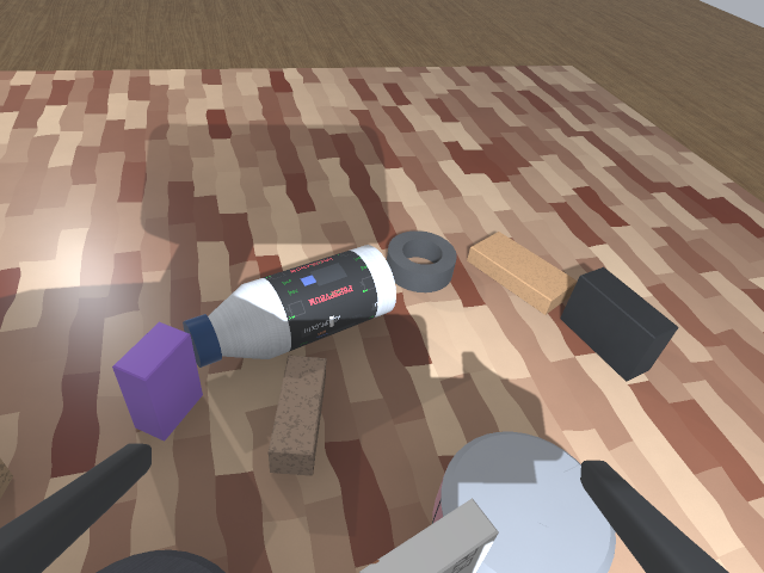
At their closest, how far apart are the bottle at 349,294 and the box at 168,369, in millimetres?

5mm

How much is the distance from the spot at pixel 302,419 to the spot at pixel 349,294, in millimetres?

88mm

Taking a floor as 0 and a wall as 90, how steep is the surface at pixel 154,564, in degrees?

0°

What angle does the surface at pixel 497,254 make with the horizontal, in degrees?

1°

